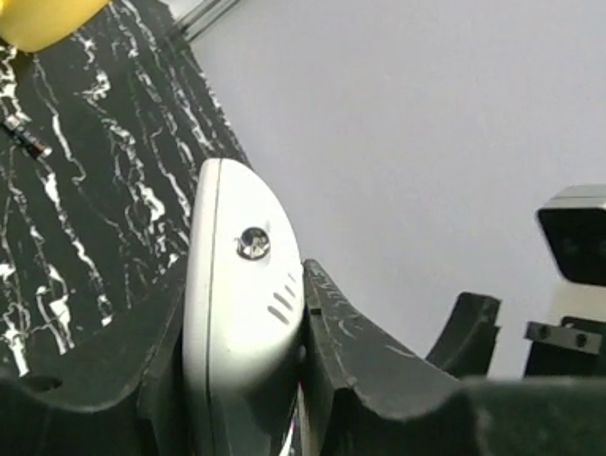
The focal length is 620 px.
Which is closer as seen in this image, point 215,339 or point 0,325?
point 215,339

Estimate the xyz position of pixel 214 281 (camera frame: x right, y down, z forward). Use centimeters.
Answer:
(-1.4, 0.8, 9.6)

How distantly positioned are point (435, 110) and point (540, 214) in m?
0.540

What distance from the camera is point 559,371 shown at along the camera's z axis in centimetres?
29.2

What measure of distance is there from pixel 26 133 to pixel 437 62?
0.539 m

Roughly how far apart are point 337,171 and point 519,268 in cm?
26.5

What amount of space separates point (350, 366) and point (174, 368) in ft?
0.087

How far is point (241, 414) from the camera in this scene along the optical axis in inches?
3.89

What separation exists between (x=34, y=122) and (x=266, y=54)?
1.553 feet

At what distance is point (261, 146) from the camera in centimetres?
90.9

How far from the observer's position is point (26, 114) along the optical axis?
0.495 meters

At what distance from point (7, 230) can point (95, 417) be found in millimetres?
417

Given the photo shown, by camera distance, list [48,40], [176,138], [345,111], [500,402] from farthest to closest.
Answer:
[345,111] → [176,138] → [48,40] → [500,402]

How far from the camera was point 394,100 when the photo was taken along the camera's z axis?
0.832 m

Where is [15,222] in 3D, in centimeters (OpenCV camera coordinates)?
(-20.6, -0.4, 42.7)

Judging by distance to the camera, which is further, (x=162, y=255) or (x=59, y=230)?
(x=162, y=255)

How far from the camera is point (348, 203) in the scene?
2.810ft

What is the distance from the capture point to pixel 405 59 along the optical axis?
827 mm

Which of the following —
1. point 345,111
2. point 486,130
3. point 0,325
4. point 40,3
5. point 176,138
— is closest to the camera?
point 0,325

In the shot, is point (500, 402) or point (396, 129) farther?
point (396, 129)

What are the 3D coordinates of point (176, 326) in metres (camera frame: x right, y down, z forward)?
(-0.020, 0.016, 0.099)

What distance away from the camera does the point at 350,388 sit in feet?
0.244

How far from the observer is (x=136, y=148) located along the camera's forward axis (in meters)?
0.618
